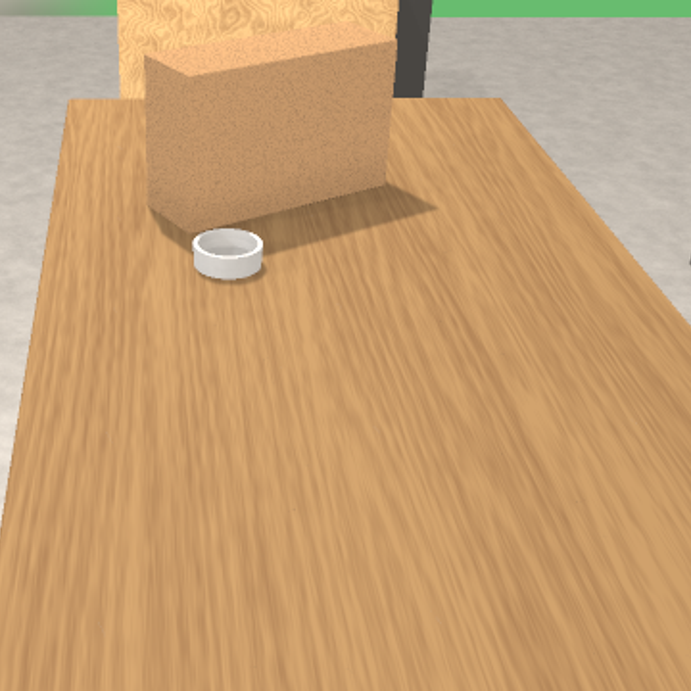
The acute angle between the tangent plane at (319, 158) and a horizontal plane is 90°.
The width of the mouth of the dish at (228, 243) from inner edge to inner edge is 54 millimetres.
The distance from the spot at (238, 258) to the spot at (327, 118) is 206 millimetres.
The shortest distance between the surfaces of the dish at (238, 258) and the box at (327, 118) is 40 millimetres.
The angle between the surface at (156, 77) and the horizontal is 90°.
